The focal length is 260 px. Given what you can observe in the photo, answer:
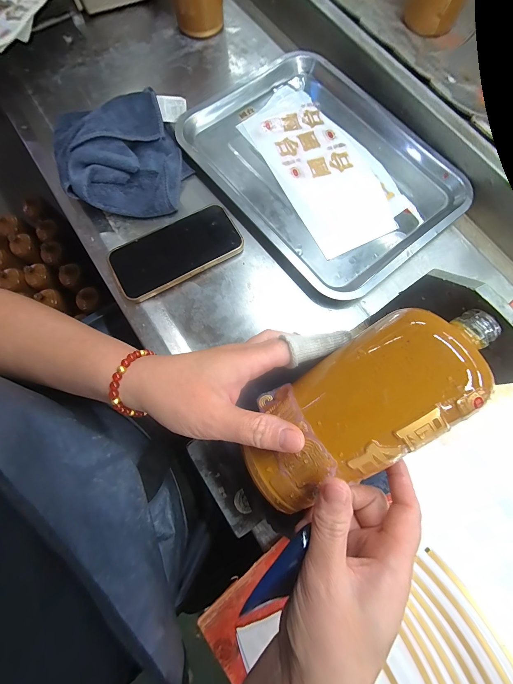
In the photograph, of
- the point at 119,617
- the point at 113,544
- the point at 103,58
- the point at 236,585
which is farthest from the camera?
the point at 103,58

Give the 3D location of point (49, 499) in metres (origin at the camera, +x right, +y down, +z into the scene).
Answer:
(-0.122, 0.093, 0.153)

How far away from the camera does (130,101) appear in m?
0.342

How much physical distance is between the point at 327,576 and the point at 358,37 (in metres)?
0.620

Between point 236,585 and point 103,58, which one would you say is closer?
point 236,585

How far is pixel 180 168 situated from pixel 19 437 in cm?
35.8

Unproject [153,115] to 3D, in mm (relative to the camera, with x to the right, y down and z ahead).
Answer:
(-138, -304, 349)

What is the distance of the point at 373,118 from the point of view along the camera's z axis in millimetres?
379

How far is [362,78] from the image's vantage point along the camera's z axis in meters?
0.389

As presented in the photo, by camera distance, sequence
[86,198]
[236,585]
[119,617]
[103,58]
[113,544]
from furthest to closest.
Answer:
[103,58]
[86,198]
[236,585]
[113,544]
[119,617]

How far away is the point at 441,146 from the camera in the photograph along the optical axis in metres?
0.354

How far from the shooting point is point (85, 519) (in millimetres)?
165

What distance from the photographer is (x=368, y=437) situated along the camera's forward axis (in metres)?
0.158

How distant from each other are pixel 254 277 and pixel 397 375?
21.7 cm

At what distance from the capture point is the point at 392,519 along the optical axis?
0.175 metres

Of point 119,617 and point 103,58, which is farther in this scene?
point 103,58

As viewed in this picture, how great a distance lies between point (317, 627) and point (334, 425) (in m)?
0.102

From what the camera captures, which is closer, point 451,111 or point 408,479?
point 408,479

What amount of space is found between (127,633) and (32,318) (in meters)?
0.233

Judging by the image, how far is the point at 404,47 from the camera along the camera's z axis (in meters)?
0.380

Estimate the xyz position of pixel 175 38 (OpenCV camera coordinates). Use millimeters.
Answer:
(-136, -510, 437)

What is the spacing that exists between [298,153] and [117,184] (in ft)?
0.828

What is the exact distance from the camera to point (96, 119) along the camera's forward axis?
318mm
